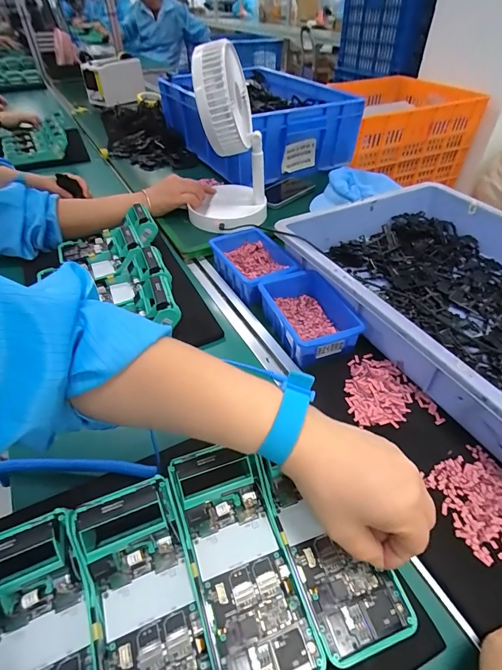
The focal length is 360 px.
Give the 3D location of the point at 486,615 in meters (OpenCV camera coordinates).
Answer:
(0.181, 0.216, 0.279)

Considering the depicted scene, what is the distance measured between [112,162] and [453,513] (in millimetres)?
1094

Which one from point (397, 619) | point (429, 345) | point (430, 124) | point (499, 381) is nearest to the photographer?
point (397, 619)

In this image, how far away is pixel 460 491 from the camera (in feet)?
1.148

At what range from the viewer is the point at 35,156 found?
3.269ft

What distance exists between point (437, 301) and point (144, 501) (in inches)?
18.65

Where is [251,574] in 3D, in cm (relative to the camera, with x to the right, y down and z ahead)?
(0.1, 19.5, 29.6)

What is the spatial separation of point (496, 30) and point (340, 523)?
177.4 cm

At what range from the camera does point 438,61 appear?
4.238ft

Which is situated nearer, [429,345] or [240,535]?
[240,535]

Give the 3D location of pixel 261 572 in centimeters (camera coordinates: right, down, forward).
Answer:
(0.9, 19.4, 29.7)

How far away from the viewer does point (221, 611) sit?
0.913 ft

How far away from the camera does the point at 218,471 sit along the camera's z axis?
0.307m

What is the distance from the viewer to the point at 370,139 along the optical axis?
108.4 centimetres

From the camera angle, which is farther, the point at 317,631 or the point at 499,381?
the point at 499,381

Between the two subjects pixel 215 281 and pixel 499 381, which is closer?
pixel 499 381

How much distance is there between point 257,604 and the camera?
0.281 meters

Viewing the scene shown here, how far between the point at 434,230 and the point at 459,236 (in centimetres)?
4.6

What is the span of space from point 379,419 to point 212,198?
0.579 metres

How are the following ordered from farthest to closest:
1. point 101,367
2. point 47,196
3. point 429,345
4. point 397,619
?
point 47,196, point 429,345, point 397,619, point 101,367

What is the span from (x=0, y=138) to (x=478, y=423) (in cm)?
137.5

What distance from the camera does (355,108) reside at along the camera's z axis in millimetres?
779

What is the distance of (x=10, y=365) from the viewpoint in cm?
22.0
